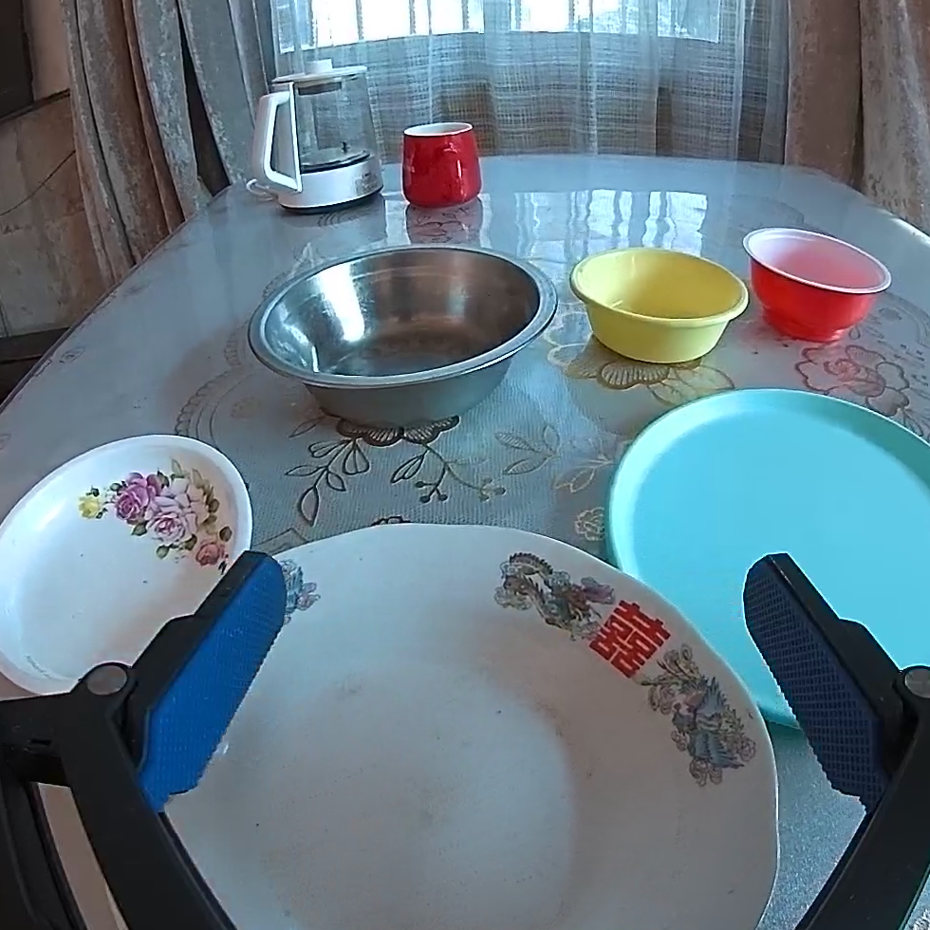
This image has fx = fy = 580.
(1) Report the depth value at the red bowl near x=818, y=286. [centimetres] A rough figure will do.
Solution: 34 cm
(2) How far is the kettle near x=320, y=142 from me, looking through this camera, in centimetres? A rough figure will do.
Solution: 61 cm
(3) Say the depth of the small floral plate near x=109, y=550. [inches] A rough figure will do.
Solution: 9 in
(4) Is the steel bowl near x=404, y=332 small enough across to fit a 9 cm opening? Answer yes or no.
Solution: No
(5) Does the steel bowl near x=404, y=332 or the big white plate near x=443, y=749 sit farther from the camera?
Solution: The steel bowl
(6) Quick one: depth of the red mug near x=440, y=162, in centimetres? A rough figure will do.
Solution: 59 cm
